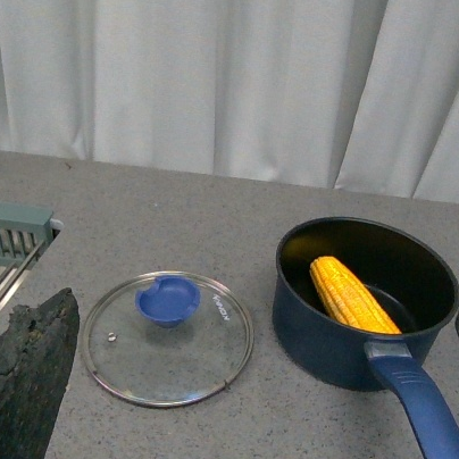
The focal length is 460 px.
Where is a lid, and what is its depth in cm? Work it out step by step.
Position in the image: (152, 364)
Edge pixels: (167, 272), (167, 407)
Apparent size = 407 - 272 = 135 px
Real size ~ 12.5 cm
Depth = focal length * real size / apparent size = 460 * 12.5 / 135 = 42.6 cm
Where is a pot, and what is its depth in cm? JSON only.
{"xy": [410, 281], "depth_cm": 47.7}
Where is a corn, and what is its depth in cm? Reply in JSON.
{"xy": [348, 300], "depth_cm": 42.8}
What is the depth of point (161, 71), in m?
0.661
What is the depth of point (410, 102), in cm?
64.6
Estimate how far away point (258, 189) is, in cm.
71.6
